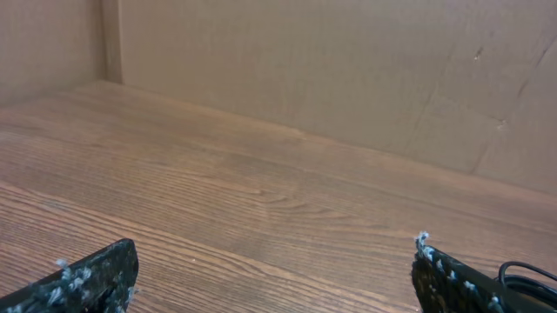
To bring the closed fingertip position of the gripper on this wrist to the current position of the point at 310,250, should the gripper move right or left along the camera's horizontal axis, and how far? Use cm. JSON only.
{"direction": "right", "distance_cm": 3.7}

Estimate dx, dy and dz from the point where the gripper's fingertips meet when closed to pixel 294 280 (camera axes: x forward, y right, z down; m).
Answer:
(0.196, 0.016, 0.094)

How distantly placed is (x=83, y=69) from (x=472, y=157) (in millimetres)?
873

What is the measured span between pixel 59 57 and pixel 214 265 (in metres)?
0.575

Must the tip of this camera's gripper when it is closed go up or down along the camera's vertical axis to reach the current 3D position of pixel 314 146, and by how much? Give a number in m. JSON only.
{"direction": "up", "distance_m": 0.055}

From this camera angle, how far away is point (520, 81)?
50.8cm

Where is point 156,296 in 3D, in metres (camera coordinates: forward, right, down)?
(0.251, -0.110, 0.124)

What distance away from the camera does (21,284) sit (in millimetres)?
238

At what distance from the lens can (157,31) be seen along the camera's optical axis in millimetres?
606

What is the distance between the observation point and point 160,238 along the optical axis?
0.305m

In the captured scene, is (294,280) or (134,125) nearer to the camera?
(294,280)

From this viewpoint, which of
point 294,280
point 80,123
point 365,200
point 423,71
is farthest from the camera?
point 423,71

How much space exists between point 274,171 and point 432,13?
39.0cm

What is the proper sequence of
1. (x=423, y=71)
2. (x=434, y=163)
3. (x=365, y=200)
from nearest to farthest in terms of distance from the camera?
(x=365, y=200) → (x=423, y=71) → (x=434, y=163)

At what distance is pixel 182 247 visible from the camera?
30.1 centimetres

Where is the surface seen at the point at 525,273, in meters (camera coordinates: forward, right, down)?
(0.361, 0.317, 0.150)

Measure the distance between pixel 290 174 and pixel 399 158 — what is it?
10.69 inches

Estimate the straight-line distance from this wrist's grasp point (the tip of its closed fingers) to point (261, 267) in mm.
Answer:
219

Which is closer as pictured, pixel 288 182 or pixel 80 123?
pixel 288 182

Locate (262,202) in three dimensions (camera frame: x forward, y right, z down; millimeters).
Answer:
(391, -24, 62)

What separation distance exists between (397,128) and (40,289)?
61.5cm

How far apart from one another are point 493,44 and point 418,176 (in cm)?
26.5

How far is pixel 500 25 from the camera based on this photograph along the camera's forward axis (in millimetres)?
478

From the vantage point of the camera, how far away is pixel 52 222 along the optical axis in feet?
0.976

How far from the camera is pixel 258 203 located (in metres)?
0.387

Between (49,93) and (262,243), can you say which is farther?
(49,93)

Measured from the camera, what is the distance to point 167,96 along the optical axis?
657mm
